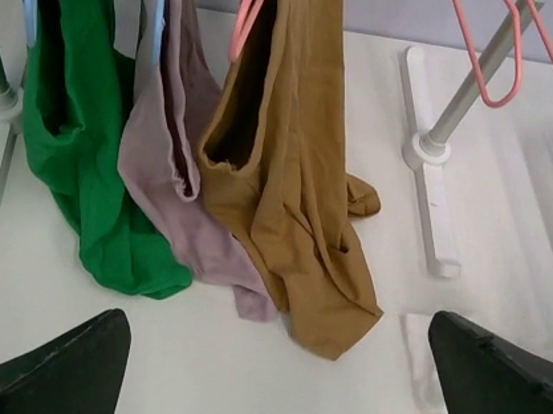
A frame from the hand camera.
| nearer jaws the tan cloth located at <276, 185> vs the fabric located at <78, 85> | the fabric |
